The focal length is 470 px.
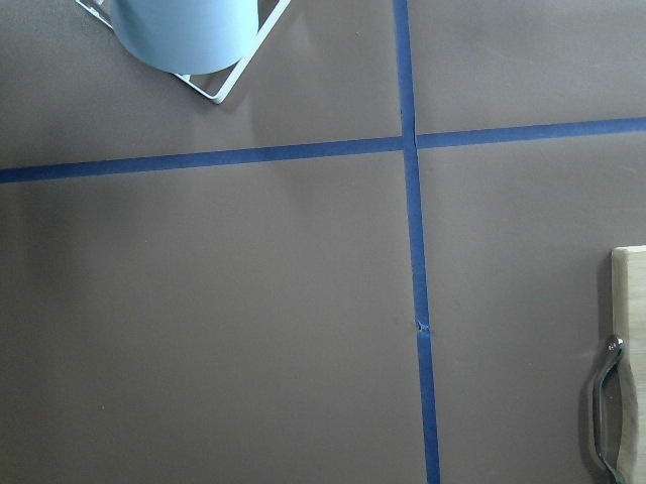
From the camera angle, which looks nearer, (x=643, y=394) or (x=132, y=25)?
(x=132, y=25)

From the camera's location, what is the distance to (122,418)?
0.341 metres

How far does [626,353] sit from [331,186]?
0.772ft

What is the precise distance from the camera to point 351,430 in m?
0.341

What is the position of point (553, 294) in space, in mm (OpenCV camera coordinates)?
(164, 36, 335)

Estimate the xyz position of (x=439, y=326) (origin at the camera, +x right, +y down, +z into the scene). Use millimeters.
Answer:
(83, 58, 337)

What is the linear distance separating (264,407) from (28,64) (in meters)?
0.296

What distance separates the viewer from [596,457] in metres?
0.340

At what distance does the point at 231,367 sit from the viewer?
33.9 centimetres

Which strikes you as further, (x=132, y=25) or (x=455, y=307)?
(x=455, y=307)

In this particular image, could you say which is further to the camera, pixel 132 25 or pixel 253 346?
pixel 253 346

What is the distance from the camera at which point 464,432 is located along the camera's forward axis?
34.0 cm

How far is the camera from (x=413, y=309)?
336 millimetres

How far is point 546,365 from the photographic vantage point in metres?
0.338

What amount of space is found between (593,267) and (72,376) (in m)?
0.382

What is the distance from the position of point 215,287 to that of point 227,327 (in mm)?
30

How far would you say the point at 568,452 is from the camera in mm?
341

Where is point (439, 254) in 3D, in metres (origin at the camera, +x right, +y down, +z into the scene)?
(0.083, 0.007, 0.334)

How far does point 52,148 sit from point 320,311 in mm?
222

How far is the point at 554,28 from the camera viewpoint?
0.326 meters

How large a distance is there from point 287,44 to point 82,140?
0.159m
